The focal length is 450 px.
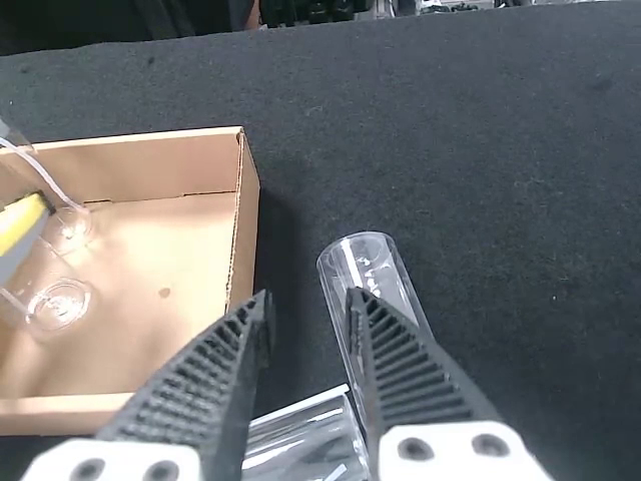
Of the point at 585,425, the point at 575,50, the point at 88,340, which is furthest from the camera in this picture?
the point at 575,50

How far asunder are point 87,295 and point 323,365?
0.505 ft

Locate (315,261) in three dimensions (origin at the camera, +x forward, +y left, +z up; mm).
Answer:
(267, -1, -16)

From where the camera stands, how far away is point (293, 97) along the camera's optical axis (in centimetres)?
34.5

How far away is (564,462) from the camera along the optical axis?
0.194 metres

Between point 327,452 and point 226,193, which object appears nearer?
point 327,452

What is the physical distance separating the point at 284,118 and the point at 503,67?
16.3 centimetres

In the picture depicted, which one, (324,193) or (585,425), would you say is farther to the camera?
(324,193)

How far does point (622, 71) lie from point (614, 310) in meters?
0.186

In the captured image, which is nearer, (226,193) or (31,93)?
(226,193)

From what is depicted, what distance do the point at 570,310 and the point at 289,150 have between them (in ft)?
0.640

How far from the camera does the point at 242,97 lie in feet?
1.163

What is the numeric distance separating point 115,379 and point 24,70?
33.6 centimetres

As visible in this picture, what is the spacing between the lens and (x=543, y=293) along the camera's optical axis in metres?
0.235

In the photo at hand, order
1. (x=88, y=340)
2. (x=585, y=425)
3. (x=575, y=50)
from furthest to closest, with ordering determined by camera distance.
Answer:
1. (x=575, y=50)
2. (x=88, y=340)
3. (x=585, y=425)

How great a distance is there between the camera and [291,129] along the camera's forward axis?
327 mm

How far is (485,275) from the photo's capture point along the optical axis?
24.5cm

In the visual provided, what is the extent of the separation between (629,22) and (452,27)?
13.1cm

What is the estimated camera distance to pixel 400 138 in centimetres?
30.7

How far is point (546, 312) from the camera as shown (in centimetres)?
23.0

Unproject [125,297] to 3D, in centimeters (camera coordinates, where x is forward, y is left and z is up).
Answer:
(27.6, 11.5, -3.8)

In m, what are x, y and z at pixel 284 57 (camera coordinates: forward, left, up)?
(0.375, 0.025, 0.146)

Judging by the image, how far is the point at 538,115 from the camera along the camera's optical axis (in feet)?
0.987
